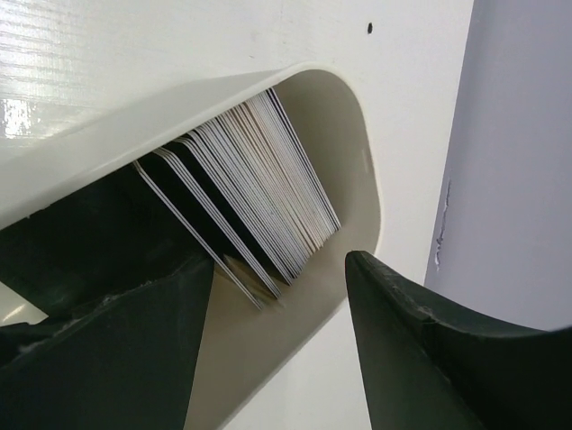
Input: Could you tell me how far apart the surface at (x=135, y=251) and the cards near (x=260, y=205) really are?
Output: Approximately 67 mm.
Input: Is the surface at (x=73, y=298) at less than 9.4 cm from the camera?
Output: No.
